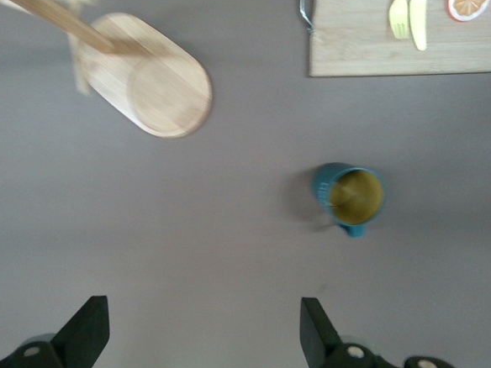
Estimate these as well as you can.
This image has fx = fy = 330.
If the camera may only move in a straight line, which of the cup or the handle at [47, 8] is the shorter trip to bump? the handle
If a flashlight at the cup were aimed straight at the handle, which way across the photo would its beam point, left or right? left
Numbering the items starting from the image's right edge, which gets number 1, the cup or the handle? the cup
Would the handle need a longer hook than the cup to pull it in to the camera? no
